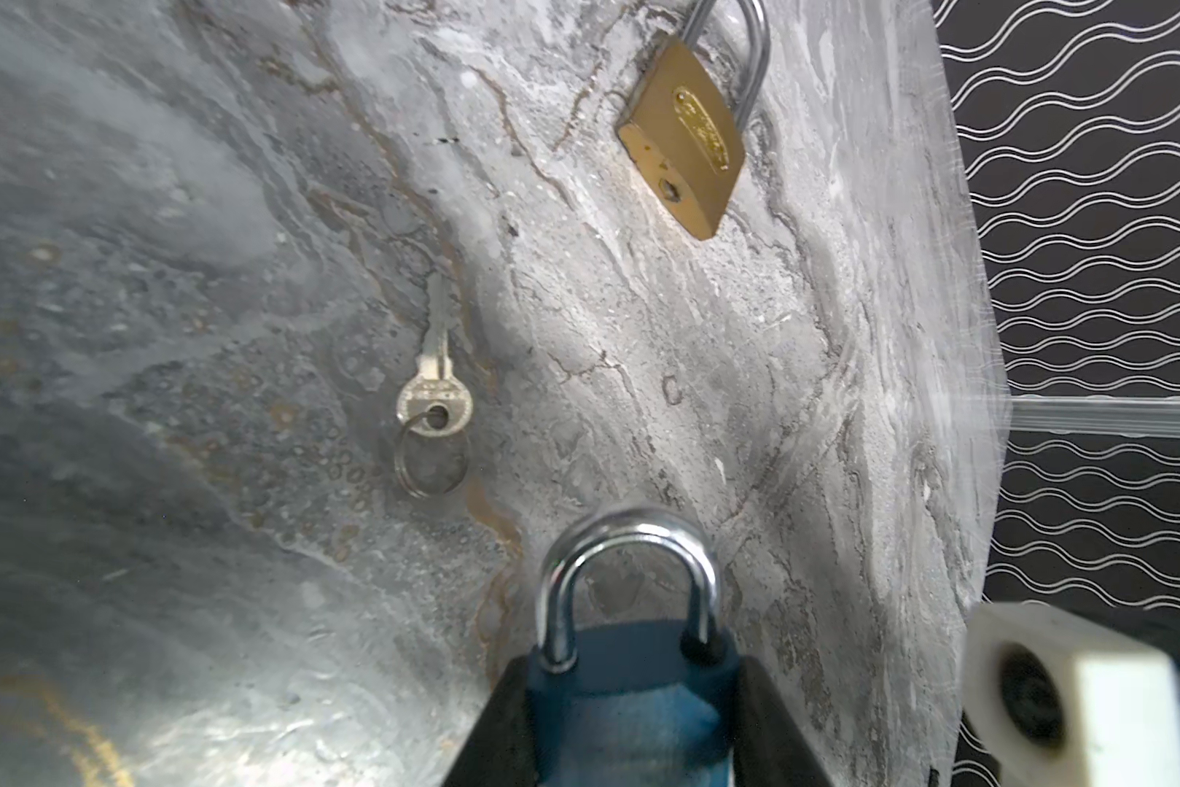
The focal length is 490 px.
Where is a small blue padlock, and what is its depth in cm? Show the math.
Location: (631, 688)
Edge pixels: (529, 667), (737, 670)
Span in pixels = sqrt((737 - 529)^2 + (670 - 667)^2) = 208 px
Real span: about 3.6 cm
Distance = focal length * real span / span in pixels = 490 * 3.6 / 208 = 8.5 cm
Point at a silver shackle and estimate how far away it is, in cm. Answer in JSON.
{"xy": [635, 524], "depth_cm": 8.0}
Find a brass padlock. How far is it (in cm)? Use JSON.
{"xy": [679, 129], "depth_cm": 18.5}
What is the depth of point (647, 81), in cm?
17.8
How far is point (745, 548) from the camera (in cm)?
25.4
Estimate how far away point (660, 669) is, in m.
0.083
